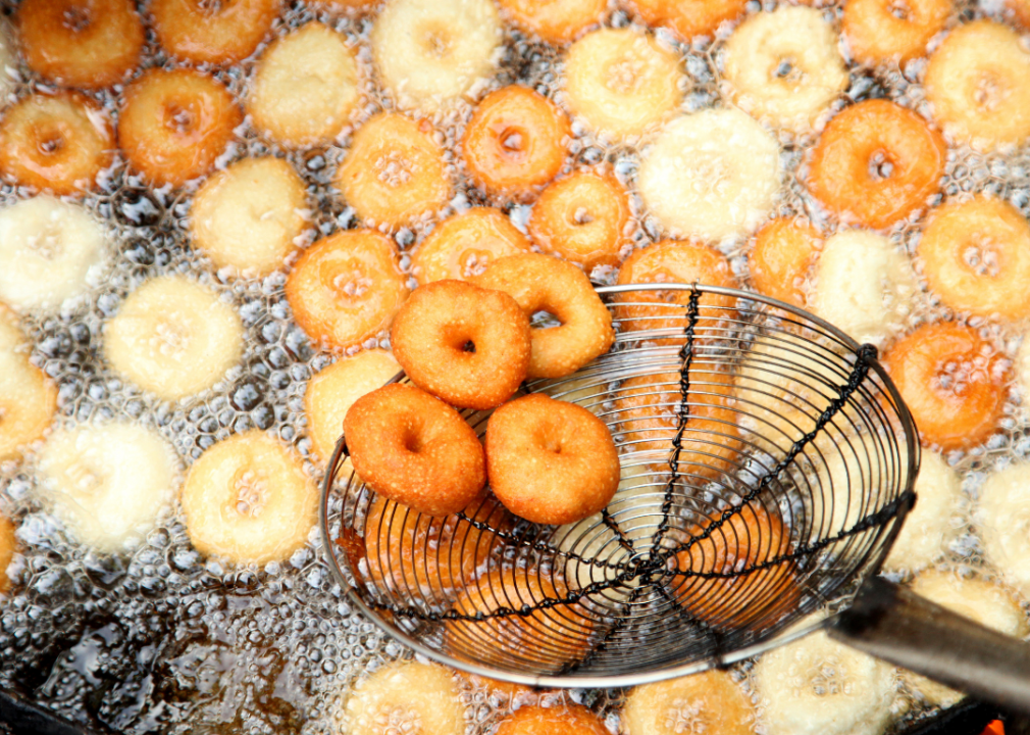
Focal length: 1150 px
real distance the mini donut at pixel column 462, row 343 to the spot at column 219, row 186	13 centimetres
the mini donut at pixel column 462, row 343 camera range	40 centimetres
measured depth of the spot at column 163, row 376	45 centimetres
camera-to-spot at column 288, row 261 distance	47 centimetres
